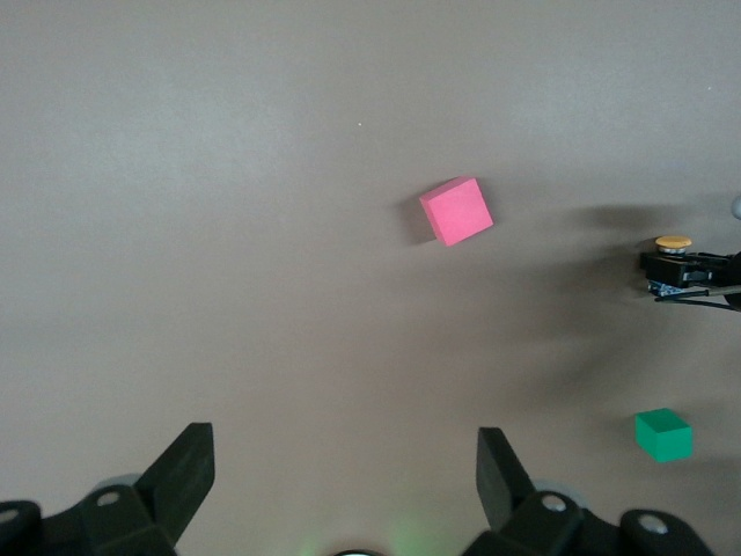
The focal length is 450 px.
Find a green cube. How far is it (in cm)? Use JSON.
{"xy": [662, 433], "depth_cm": 61.6}
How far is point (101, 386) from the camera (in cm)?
60.7
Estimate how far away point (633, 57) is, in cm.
53.6
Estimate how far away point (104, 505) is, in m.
0.103
